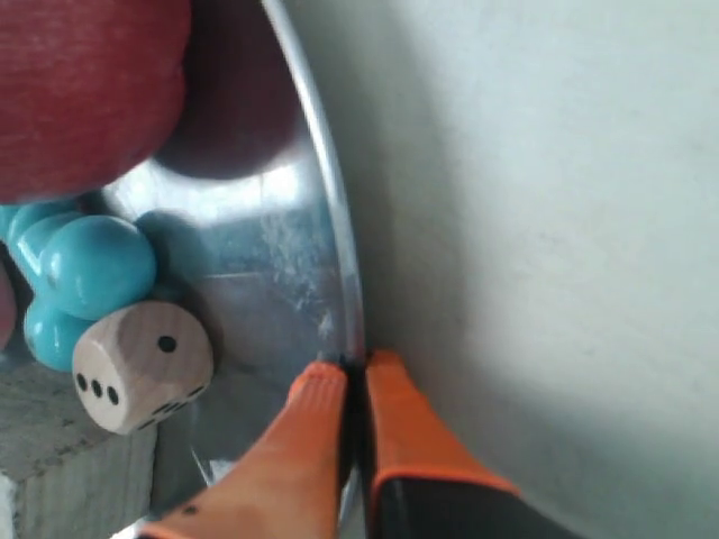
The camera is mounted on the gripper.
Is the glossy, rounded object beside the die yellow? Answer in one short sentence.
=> No, it is turquoise.
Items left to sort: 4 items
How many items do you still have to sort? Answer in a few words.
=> 4 items
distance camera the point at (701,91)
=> 8.5 cm
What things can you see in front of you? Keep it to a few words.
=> Red round object, shiny turquoise object, wooden die, wooden block, metal tray, orange gripper fingers
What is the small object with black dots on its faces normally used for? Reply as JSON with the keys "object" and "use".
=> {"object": "die", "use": "rolling random numbers in games"}
